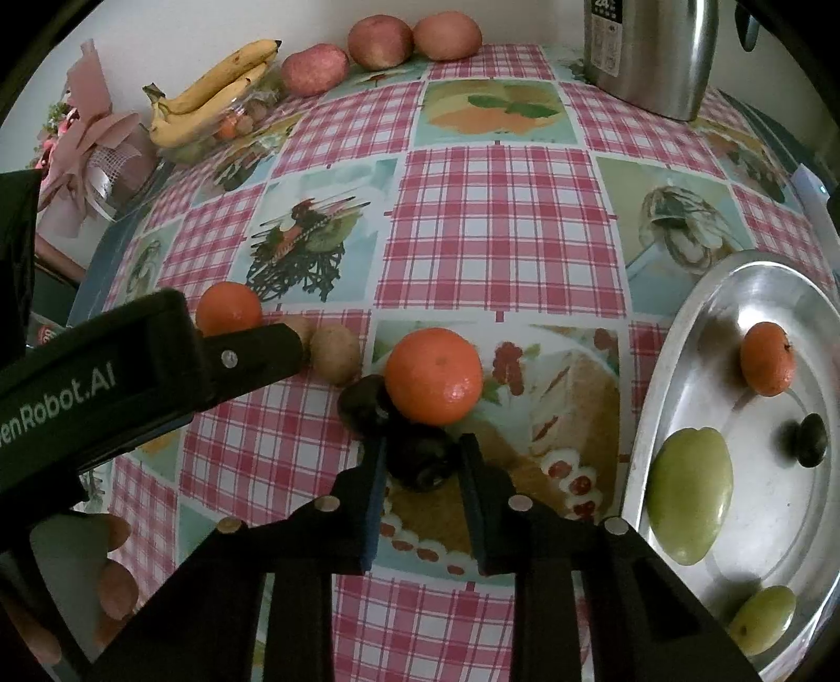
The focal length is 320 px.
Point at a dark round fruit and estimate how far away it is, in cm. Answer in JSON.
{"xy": [421, 455], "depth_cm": 11.1}
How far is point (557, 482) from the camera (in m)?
0.114
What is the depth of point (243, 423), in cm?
15.6
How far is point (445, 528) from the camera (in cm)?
11.9
